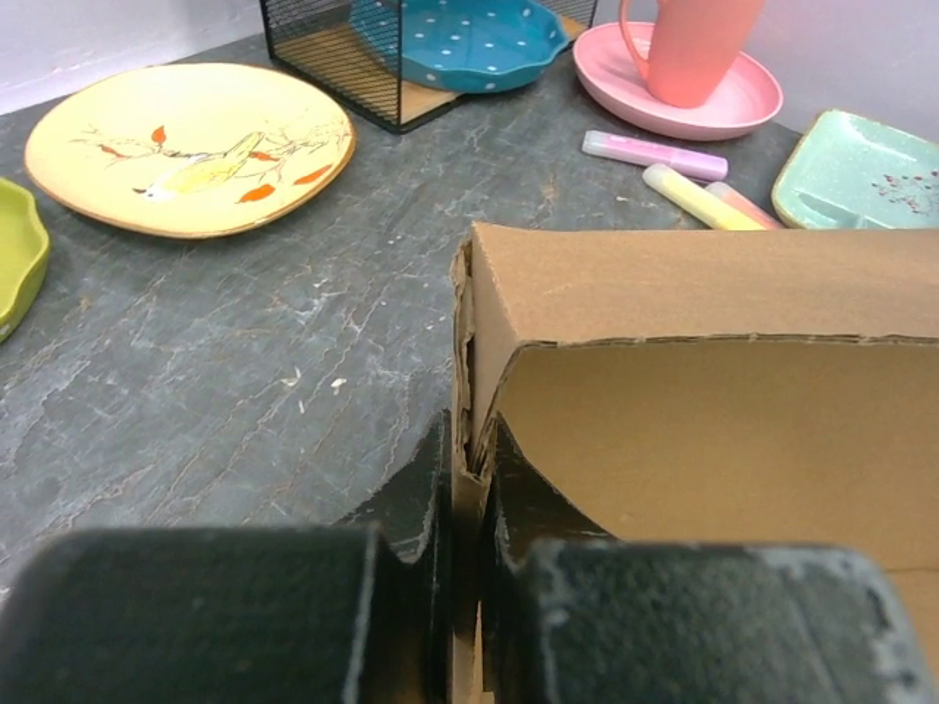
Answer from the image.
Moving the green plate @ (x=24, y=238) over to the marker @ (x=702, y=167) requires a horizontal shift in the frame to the right.
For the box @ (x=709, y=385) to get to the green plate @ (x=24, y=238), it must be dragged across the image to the left.
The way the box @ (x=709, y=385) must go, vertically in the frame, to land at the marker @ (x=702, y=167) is up.
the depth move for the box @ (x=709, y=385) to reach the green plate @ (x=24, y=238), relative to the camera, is farther
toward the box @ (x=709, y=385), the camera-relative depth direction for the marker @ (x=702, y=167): closer
